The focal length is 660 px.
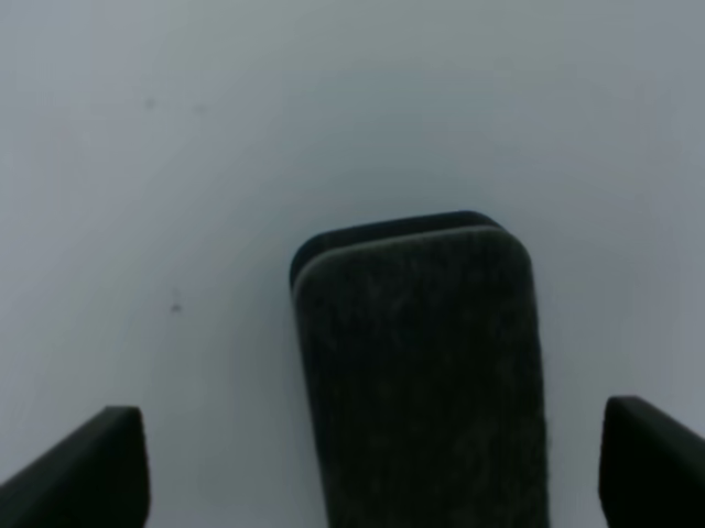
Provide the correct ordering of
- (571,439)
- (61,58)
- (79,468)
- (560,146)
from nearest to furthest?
(79,468) → (61,58) → (560,146) → (571,439)

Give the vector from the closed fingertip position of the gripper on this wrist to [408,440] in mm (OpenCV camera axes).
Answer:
(7, 5, 16)

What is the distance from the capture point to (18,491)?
0.09 meters

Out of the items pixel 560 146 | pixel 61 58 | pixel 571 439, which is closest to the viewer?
pixel 61 58

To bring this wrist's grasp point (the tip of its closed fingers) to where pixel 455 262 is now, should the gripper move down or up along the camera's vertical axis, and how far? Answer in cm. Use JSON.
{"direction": "up", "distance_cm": 3.2}

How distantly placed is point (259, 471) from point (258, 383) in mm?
24

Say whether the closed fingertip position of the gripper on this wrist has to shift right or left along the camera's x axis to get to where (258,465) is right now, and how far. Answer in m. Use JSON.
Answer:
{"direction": "left", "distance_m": 0.027}

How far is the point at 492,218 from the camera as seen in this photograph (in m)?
0.15

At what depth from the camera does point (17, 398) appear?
146 mm

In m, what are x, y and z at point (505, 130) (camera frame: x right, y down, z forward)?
(0.033, -0.030, 0.144)

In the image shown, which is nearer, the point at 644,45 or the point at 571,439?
the point at 644,45

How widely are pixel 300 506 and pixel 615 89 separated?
0.12 meters

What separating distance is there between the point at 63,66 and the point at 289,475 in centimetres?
10.4

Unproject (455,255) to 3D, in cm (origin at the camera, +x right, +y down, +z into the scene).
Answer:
(2.0, -0.2, 12.9)

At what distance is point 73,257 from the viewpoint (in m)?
0.14

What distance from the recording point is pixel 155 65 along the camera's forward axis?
128 millimetres

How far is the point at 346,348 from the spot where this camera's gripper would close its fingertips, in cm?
1.8

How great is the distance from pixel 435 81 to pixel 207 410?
89mm

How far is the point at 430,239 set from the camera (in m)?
0.13

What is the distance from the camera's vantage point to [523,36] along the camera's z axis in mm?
137

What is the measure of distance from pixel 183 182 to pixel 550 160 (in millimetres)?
79

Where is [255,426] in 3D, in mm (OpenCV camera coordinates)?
(-23, 37, 157)

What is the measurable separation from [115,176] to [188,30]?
3.2 cm

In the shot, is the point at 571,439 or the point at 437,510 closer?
the point at 437,510

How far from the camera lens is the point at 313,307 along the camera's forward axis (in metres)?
0.12

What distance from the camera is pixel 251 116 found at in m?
0.13
